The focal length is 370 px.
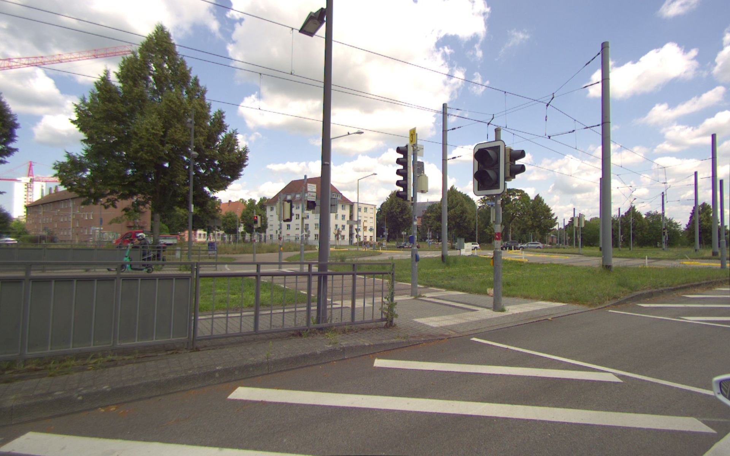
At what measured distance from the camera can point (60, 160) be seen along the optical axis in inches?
873

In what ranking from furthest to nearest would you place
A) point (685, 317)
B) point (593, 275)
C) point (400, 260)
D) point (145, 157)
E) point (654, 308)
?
point (145, 157)
point (400, 260)
point (593, 275)
point (654, 308)
point (685, 317)

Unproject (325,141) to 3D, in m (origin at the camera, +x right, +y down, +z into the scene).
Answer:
(-0.59, -1.21, 5.28)

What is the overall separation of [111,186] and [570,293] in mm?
25375

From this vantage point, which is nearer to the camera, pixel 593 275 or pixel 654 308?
pixel 654 308

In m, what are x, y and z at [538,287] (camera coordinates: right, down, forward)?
(4.34, 1.38, 9.50)

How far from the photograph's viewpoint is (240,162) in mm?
26134

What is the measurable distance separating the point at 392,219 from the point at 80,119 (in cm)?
6183

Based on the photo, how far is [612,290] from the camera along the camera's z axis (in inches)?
336

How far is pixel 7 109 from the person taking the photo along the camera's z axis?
2094cm

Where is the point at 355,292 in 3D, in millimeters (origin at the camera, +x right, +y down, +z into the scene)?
(-321, 1524, 9605)

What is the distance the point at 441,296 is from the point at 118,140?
26.3 metres

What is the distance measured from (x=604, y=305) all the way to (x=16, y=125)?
3012 cm

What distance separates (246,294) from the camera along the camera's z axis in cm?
867

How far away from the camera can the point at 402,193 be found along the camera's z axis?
30.8 ft

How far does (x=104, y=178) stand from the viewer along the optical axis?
2358cm

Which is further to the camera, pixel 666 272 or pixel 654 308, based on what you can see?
pixel 666 272

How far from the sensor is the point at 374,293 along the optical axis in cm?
925

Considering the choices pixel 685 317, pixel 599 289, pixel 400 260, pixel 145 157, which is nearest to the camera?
pixel 685 317

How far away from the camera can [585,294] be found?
27.3ft

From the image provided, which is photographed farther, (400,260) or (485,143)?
(400,260)

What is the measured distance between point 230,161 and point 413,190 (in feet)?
65.5

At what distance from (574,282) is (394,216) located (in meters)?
68.4
